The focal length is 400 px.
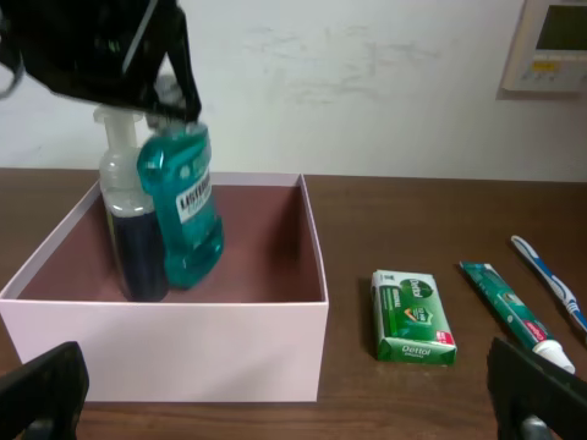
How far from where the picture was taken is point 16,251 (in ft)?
1.354

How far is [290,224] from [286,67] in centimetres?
25.2

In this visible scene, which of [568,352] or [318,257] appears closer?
[318,257]

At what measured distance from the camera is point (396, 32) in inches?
20.93

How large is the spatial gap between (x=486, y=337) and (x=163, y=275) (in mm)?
284

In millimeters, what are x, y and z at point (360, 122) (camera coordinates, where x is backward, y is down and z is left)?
(-594, -144, -98)

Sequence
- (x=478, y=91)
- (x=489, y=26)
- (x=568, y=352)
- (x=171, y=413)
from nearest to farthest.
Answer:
(x=171, y=413)
(x=568, y=352)
(x=489, y=26)
(x=478, y=91)

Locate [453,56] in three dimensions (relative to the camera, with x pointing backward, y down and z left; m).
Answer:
(-0.551, -0.224, -0.219)

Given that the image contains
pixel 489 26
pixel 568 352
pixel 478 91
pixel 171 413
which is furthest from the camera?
pixel 478 91

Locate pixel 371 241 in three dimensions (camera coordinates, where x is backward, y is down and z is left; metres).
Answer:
(-0.470, 0.025, -0.091)

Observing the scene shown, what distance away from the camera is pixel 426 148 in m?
0.619

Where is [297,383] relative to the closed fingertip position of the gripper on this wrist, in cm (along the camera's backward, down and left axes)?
(-17.2, 7.5, -0.7)

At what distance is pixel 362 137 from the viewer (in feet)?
1.986

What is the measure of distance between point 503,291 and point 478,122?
32.3cm

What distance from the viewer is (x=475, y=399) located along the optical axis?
28.9cm

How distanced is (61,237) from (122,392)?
12.1 centimetres

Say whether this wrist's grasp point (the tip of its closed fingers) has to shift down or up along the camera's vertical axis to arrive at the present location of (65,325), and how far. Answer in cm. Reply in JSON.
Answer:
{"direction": "down", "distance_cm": 2.7}

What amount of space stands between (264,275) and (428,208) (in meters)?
0.272

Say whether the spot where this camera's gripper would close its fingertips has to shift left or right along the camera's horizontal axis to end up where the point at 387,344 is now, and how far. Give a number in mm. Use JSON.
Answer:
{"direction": "right", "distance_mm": 75}

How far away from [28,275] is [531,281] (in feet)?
1.471

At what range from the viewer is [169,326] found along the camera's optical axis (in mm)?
230

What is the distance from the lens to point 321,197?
0.566 meters

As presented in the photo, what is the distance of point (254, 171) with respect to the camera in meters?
0.626

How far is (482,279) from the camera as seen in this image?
1.295 feet

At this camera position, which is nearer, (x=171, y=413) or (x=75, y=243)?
(x=171, y=413)

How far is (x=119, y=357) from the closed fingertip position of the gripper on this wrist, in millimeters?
186

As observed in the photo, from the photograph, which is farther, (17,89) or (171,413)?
(17,89)
